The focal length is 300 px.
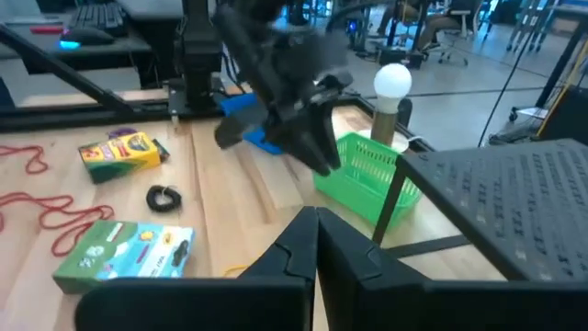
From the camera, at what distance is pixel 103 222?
32.5cm

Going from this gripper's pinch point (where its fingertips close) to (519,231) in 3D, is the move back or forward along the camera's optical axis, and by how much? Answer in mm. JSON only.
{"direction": "forward", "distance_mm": 85}

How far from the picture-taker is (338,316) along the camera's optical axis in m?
0.074

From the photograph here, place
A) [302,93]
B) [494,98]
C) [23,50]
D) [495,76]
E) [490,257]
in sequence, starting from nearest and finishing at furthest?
[490,257] < [302,93] < [23,50] < [494,98] < [495,76]

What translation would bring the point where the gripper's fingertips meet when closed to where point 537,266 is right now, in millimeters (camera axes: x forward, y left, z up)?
(61, -132, -39)

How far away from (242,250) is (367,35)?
4881 mm

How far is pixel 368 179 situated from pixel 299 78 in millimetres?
238

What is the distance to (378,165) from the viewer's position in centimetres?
46.4

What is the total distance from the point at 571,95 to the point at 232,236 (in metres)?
2.350

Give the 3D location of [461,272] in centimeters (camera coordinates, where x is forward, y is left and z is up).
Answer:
(33.3, -19.2, -11.9)

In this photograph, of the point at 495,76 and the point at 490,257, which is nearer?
the point at 490,257

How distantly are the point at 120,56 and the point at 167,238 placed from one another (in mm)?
721

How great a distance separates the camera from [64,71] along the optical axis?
50.7cm

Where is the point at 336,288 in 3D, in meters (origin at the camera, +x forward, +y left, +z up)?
(0.075, -0.012, -0.031)

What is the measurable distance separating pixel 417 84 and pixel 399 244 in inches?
139.84

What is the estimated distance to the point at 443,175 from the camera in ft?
0.811

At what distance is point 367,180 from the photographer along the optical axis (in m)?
0.473

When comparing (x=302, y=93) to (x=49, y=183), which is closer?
(x=302, y=93)

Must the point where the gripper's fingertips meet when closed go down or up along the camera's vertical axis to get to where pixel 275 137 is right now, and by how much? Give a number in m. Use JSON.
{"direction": "up", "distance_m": 0.049}

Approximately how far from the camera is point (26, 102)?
23.90 inches

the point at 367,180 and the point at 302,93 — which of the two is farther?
the point at 367,180

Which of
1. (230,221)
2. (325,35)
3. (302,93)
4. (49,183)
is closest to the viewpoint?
(325,35)

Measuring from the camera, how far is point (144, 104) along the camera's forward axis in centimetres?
61.7

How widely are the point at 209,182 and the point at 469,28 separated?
5061 millimetres

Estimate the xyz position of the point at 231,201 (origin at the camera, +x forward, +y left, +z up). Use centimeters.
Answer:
(40.9, 8.1, -4.8)

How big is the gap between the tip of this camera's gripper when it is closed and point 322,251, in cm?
2.3

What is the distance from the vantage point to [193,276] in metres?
0.308
